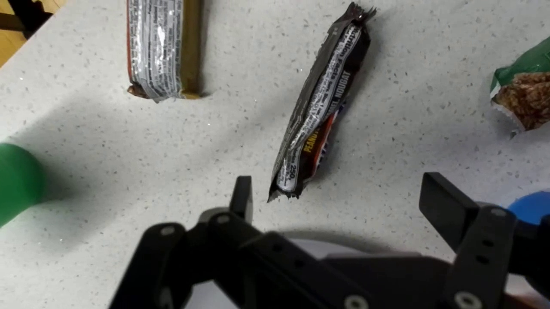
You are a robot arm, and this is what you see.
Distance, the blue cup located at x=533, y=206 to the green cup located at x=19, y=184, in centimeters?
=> Roughly 37.6 centimeters in a straight line.
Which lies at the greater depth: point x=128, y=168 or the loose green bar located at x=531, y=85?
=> Farther: point x=128, y=168
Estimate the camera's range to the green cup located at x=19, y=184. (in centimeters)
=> The camera is 24.3 centimeters from the green cup located at x=19, y=184.
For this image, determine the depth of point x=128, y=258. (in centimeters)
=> It's about 27.8 centimeters away.
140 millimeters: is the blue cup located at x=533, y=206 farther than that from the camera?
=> Yes
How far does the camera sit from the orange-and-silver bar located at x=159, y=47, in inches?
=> The depth is 7.8 inches.
